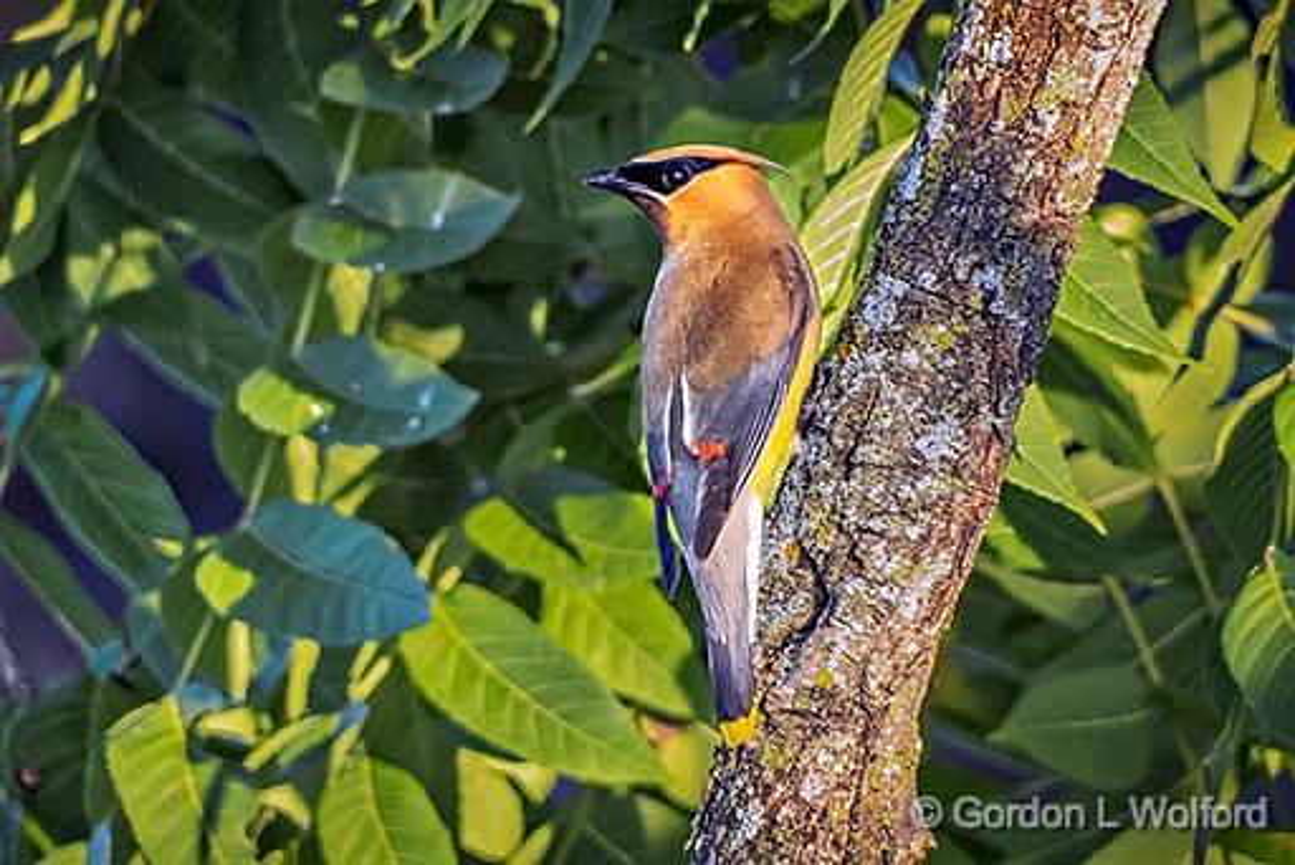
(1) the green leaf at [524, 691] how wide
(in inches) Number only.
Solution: 1.1
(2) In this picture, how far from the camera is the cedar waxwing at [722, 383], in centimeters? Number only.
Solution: 97.0
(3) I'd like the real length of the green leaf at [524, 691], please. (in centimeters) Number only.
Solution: 6.8
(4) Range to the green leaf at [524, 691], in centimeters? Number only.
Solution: 96.6
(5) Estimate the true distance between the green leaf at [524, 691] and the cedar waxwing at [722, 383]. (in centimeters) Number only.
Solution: 9.0
